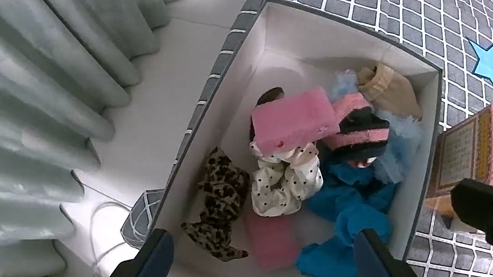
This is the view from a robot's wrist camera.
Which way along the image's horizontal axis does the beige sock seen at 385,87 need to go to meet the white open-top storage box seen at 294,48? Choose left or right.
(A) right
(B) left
B
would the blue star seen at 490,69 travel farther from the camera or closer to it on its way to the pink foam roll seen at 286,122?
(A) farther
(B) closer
B
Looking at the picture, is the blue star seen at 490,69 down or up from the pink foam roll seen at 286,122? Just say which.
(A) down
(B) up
B
